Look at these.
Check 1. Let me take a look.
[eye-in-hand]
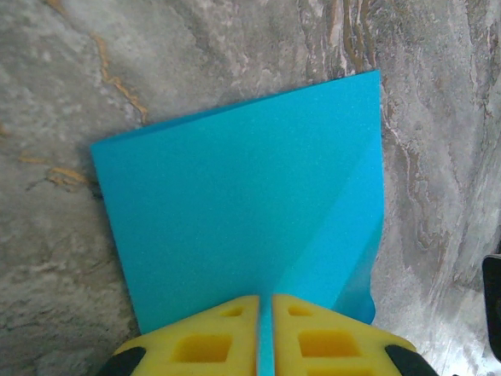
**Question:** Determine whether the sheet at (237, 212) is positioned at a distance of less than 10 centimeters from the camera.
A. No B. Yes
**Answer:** B

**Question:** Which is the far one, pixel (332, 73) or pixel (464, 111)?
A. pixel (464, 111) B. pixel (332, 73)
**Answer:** A

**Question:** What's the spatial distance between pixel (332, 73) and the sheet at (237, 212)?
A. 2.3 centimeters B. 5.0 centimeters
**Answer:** B

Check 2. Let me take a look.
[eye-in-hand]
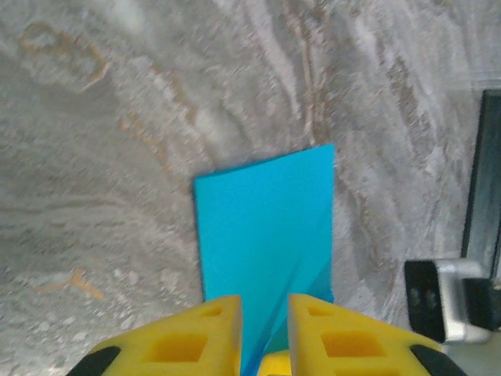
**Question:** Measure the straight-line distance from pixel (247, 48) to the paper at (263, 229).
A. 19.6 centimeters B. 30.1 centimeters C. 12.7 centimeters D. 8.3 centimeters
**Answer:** D

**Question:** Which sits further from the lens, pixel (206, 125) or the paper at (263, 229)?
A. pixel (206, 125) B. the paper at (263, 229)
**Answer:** B

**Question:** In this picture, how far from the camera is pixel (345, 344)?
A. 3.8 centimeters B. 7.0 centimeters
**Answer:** B

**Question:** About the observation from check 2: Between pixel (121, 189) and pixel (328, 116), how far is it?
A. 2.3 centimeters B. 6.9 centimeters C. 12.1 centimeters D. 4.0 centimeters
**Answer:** C

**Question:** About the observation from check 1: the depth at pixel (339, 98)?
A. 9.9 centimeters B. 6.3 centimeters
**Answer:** A

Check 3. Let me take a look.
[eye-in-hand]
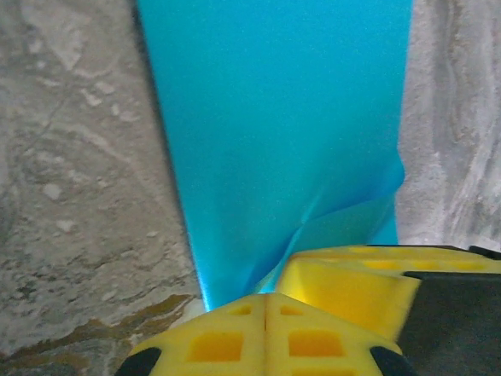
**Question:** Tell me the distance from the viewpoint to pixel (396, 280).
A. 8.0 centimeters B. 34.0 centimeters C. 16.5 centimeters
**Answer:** A

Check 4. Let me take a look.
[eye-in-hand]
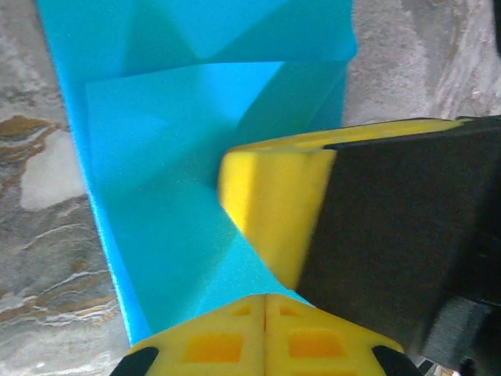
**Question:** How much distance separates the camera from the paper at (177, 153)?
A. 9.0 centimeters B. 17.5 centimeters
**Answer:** A

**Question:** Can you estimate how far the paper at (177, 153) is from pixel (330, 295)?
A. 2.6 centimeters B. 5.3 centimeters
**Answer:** B

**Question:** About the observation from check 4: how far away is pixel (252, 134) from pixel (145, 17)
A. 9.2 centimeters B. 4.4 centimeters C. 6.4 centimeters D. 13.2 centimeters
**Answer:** B

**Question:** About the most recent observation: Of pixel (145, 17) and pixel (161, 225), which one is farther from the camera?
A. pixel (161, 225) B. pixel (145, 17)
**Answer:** A

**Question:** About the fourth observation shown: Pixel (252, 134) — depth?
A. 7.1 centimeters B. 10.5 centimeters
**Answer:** B

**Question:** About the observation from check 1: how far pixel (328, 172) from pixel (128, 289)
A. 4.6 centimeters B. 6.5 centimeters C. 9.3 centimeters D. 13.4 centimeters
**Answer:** B

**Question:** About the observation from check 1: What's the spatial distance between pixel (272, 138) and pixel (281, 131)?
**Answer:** 0.4 centimeters

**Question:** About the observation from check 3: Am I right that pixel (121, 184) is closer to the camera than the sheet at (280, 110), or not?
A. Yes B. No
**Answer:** A

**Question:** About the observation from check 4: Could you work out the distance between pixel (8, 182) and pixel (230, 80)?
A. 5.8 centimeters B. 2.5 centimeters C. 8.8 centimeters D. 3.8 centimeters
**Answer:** A

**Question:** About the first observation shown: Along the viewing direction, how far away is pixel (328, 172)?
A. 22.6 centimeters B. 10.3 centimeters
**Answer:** B

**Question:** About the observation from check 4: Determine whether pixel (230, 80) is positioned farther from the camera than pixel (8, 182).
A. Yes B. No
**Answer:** A

